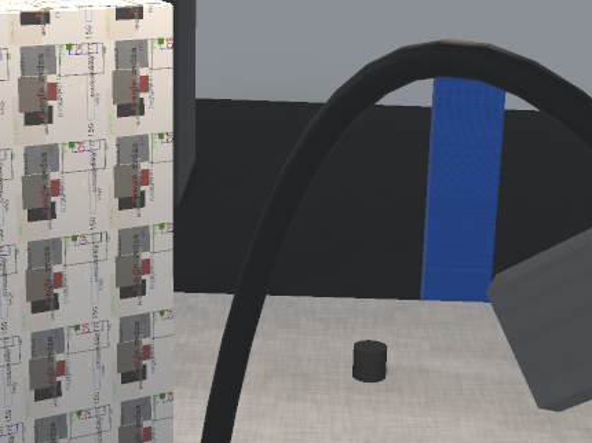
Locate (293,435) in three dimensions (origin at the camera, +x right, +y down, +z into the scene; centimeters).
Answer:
(-0.2, 14.4, 95.2)

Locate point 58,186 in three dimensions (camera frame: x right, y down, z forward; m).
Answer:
(-0.125, -0.018, 0.754)

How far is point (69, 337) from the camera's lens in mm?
781

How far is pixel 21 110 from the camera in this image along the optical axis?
2.403 ft

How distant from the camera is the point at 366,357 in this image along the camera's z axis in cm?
103.5

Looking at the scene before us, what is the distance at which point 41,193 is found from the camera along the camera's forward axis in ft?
2.460

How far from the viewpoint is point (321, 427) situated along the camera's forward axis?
96.5cm

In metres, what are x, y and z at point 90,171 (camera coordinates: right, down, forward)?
(-0.109, -0.027, 0.761)

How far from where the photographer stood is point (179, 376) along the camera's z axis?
1.044m

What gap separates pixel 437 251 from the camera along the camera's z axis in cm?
208.8

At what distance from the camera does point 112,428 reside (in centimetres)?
81.0

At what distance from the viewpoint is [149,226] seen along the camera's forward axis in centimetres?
78.8
